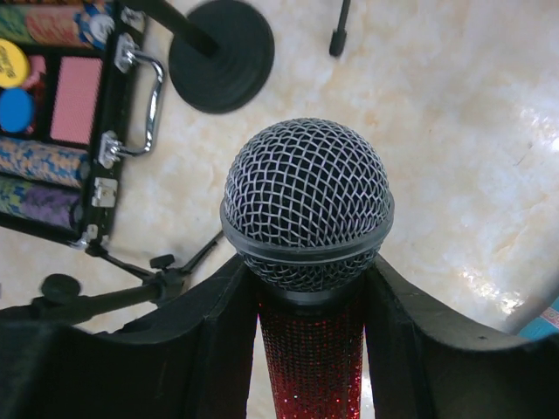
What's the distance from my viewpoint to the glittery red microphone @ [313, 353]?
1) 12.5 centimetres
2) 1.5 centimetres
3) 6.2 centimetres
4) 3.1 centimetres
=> 1)
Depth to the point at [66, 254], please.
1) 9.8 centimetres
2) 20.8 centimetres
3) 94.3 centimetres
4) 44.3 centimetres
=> 4)
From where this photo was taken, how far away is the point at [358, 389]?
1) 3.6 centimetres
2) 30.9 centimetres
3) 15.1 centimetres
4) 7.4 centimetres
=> 3)
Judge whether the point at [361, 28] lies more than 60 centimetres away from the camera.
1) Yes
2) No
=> 2)
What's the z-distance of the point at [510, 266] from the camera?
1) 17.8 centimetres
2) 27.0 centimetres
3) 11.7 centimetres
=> 2)
